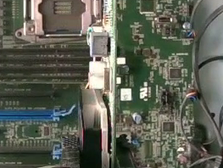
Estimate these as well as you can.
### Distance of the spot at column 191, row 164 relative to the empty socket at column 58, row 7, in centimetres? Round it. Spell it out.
Twenty-two centimetres.

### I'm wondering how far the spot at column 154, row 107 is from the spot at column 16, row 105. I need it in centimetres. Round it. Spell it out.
Fifteen centimetres.

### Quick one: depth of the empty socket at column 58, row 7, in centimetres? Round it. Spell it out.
Thirty-five centimetres.

